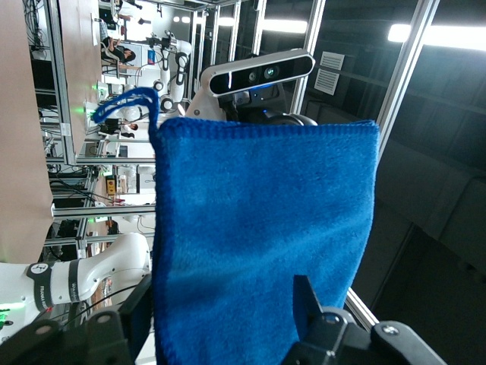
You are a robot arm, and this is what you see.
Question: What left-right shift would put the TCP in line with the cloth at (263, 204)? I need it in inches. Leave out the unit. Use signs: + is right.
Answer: 0.8

